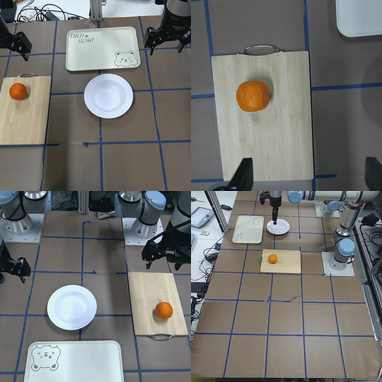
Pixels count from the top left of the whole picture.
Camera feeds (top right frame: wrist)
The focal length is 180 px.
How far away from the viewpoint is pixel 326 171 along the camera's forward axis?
49.1cm

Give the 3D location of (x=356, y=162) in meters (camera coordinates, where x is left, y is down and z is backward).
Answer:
(-0.185, 0.178, -0.483)

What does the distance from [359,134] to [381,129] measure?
0.058 meters

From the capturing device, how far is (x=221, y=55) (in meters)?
0.470

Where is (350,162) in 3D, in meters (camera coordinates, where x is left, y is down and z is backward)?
(-0.171, 0.178, -0.484)

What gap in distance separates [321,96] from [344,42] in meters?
0.144

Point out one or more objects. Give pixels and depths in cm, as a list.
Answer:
- orange (253, 96): 39.6 cm

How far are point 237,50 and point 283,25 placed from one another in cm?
12.9

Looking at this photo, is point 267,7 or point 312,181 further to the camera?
point 312,181

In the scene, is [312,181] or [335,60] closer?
[335,60]

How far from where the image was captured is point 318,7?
440mm

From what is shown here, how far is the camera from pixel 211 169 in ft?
1.675

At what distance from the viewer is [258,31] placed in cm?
45.7

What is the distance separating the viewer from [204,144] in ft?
1.649

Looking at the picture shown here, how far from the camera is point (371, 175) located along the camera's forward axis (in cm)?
13.3

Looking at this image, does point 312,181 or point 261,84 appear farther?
point 312,181

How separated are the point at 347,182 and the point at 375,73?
297 millimetres

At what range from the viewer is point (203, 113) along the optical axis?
0.492 metres
